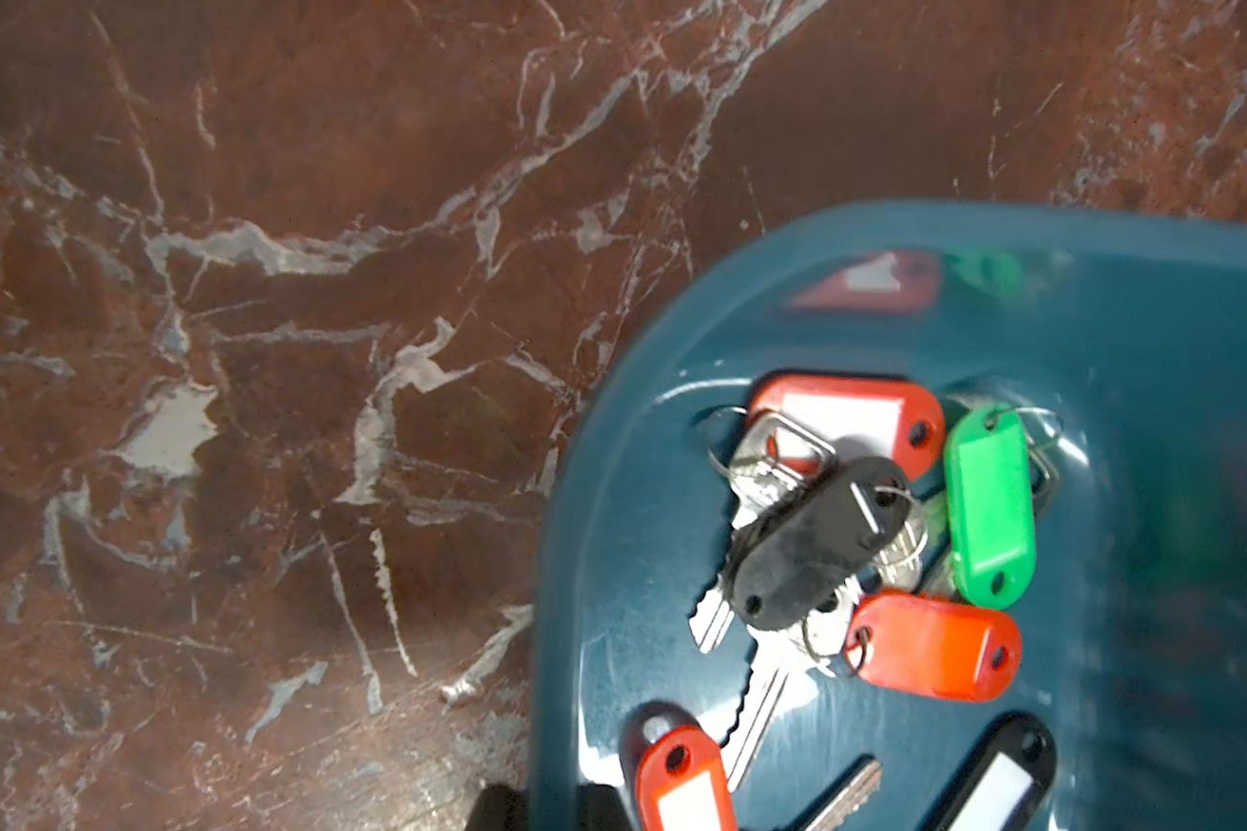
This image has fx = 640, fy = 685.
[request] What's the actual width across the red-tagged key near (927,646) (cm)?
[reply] About 2.2 centimeters
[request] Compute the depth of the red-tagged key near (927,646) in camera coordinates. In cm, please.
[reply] About 15.5 centimeters
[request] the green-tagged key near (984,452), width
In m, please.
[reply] About 0.021 meters
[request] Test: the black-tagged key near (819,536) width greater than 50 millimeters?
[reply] No
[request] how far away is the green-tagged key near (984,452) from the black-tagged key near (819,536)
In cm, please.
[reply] About 4.5 centimeters
